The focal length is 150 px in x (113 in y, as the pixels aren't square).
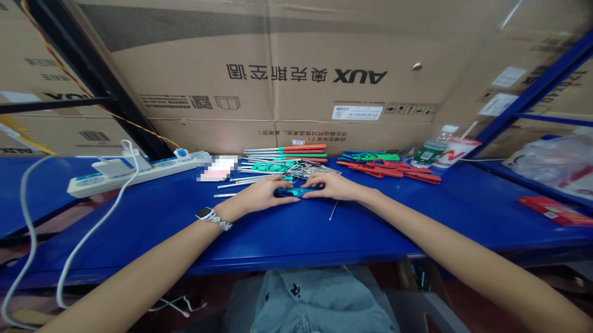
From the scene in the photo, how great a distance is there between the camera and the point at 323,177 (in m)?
0.320

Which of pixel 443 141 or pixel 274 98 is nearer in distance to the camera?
pixel 274 98

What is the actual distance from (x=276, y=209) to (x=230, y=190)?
15.1cm

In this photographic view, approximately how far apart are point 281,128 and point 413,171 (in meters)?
0.448

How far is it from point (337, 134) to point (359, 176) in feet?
0.643

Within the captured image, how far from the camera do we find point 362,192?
28.5 centimetres

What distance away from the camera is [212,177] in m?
0.419

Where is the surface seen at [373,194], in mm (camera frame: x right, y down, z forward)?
(135, 70, 280)

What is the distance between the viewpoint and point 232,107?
1.323 feet

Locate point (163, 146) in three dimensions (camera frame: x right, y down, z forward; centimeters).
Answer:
(-45.4, -8.5, 48.9)

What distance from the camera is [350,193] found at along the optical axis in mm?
291

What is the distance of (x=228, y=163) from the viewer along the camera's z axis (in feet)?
1.509

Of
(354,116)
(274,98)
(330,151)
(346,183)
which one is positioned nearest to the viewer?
(346,183)

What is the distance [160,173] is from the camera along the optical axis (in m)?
0.407

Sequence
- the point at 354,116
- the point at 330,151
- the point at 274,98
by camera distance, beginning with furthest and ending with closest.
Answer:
the point at 330,151, the point at 354,116, the point at 274,98

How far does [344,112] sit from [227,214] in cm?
44.3

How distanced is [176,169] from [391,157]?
2.210 ft

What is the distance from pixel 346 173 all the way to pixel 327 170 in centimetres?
7.9

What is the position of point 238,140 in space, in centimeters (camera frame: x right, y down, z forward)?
(-20.6, -11.2, 48.8)

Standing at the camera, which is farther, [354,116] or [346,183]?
[354,116]

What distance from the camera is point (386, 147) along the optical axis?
0.555 metres

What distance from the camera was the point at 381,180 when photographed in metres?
0.462
